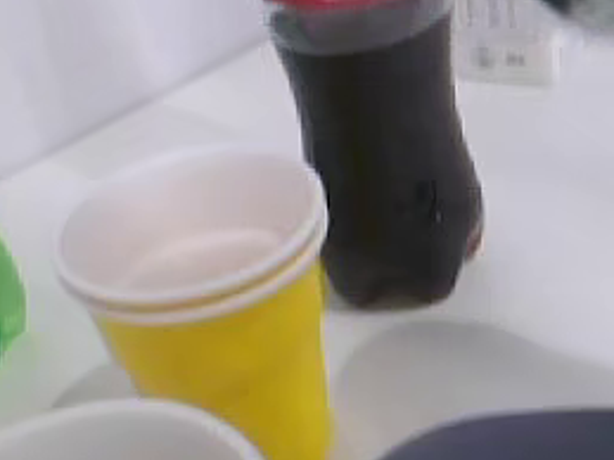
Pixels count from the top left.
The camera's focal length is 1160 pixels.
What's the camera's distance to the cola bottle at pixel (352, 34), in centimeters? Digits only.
34
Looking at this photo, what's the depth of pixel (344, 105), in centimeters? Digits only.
35
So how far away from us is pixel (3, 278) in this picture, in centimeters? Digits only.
41
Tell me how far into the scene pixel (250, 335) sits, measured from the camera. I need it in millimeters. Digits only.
284
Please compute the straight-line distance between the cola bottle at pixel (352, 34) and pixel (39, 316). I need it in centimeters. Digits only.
17
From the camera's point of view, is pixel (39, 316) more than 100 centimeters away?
no
